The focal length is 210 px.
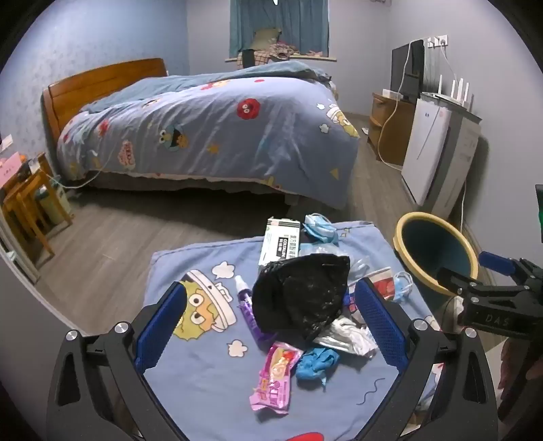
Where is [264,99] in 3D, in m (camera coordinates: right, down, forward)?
(-0.021, -0.391, 0.574)

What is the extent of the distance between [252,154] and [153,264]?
1.452 feet

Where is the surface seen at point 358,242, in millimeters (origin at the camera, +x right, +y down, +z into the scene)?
(190, 39, 430)

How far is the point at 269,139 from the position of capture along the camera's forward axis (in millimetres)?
610

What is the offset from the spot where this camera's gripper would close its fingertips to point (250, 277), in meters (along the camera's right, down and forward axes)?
(-0.040, 0.067, 0.253)

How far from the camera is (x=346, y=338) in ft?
0.833

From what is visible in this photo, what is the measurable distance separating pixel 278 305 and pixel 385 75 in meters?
3.260

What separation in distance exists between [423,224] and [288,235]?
38.8cm

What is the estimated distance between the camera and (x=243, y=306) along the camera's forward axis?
31.6 centimetres

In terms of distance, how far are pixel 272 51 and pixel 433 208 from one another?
9.622 ft

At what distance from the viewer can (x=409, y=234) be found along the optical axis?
486mm

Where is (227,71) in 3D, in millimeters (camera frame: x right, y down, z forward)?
(-683, -2368, 2556)

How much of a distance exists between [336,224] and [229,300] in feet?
0.975

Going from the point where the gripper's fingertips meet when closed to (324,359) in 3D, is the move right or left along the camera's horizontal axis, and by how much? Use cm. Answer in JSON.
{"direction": "right", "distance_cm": 7.3}

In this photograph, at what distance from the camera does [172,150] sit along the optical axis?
28.36 inches

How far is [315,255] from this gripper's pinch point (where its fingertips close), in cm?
16.9

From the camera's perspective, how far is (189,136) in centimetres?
67.7

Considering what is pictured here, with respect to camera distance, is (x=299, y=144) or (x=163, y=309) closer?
(x=163, y=309)

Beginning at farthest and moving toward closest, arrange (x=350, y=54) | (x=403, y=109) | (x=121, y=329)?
(x=350, y=54) → (x=403, y=109) → (x=121, y=329)

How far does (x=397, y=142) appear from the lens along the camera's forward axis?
1252mm

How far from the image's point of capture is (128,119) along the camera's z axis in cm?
71.7

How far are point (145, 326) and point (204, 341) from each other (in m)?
0.263

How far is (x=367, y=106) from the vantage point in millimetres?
2476

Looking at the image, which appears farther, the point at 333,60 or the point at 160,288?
the point at 333,60

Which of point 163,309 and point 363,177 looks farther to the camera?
point 363,177

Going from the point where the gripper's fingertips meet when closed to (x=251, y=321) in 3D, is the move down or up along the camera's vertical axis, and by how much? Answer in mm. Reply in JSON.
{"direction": "down", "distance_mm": 113}

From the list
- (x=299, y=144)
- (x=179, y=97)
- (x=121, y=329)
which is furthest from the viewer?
(x=179, y=97)
